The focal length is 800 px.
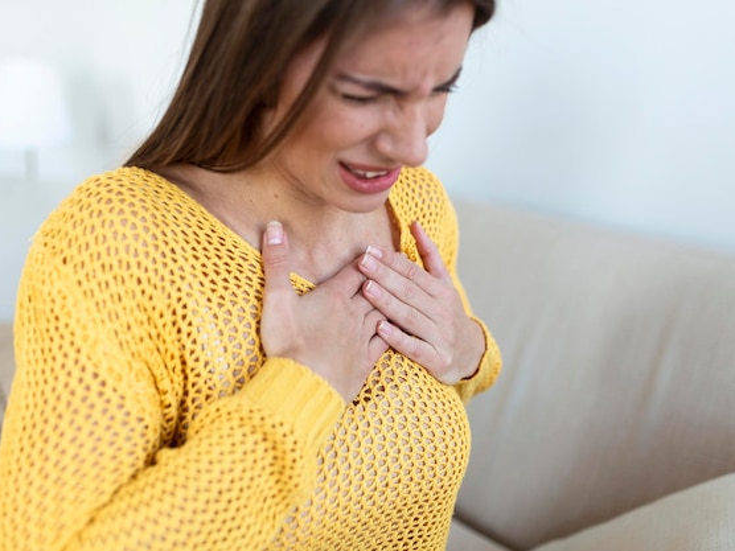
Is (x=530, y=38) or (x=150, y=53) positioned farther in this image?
(x=150, y=53)

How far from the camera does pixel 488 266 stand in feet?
4.97

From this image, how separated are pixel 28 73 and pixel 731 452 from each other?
2.22 metres

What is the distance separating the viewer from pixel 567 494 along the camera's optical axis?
4.23 feet

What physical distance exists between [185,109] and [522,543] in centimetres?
93

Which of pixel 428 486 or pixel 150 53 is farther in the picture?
pixel 150 53

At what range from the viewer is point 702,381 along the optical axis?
120 cm

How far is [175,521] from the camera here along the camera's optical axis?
661 mm

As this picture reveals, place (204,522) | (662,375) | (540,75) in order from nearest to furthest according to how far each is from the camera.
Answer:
(204,522) → (662,375) → (540,75)

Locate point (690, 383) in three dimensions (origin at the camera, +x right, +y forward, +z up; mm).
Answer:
(483, 1209, -162)

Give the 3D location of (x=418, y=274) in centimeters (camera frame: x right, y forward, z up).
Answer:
(6, 92, 0)

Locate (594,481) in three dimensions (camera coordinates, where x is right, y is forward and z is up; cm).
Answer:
(36, 126, -32)

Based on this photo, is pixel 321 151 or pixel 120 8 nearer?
pixel 321 151

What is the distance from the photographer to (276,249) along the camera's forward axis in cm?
81

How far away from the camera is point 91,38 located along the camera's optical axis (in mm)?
2655

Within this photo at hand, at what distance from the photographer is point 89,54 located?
8.80ft

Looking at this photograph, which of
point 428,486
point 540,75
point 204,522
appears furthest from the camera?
point 540,75

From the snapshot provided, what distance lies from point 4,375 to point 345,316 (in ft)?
3.11

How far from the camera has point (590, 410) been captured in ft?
4.26

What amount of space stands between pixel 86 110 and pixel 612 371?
213 centimetres

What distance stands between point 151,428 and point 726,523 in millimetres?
606

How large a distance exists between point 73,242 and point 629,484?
0.91 meters

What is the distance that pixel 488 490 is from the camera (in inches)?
55.0
